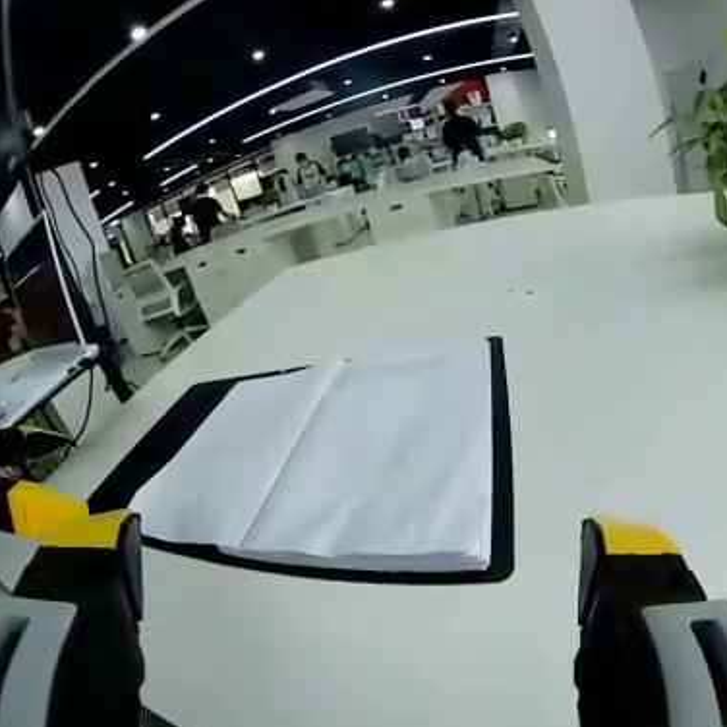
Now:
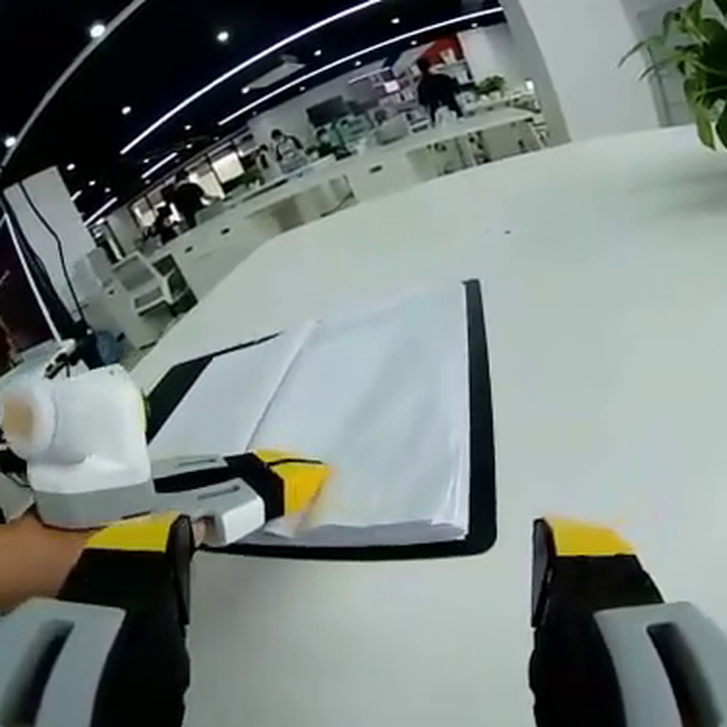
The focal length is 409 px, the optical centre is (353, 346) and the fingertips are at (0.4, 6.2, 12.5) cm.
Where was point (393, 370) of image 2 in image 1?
[422, 415]
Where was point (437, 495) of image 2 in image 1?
[463, 530]
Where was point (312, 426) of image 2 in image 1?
[343, 461]
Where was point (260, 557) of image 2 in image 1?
[290, 576]
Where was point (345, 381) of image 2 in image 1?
[375, 423]
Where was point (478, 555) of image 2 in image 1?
[497, 583]
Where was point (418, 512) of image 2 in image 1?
[445, 544]
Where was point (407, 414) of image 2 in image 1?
[435, 457]
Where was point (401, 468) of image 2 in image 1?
[429, 505]
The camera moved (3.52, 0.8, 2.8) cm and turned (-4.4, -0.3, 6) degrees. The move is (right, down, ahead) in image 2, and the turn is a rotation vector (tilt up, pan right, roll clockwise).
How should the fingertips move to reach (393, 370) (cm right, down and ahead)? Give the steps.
Match in image 1: (422, 415)
Lens distortion: small
With the camera's turn undone = (422, 415) rotated by (4.4, 0.3, -6) degrees = (429, 376)
Disparity in x = 429 - 393 = 36 px
Pixels from centre = 429 - 353 = 76 px
Depth = (focal length * move right - pixels from centre * move ahead) / disparity = (409 * 3.52 - 76 * 2.8) / 36 = (1439.68 - 212.8) / 36 = 1226.88 / 36 = 34.1 cm
Right of the camera = (x - centre x) * depth / focal length = (393 - 353) * 34.1 / 409 = 3.3 cm
Down from the camera = (y - centre y) * depth / focal length = (370 - 346) * 34.1 / 409 = 2.0 cm
Offset = (right, down, depth) - fingertips = (3.3, 2.0, 34.1) - (0.4, 6.2, 12.5) = (2.9, -4.2, 21.6) cm
Between the fingers? no
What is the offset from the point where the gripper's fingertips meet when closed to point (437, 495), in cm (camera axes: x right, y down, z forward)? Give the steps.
Match in image 1: (463, 530)
Lens distortion: too large to triangulate
Depth by eye ~ 21.1 cm
Right of the camera ~ 4.7 cm
Down from the camera ~ 8.2 cm
Offset = (right, down, depth) - fingertips = (4.7, 8.2, 21.1) - (0.4, 6.2, 12.5) = (4.3, 2.0, 8.6) cm
Between the fingers? no
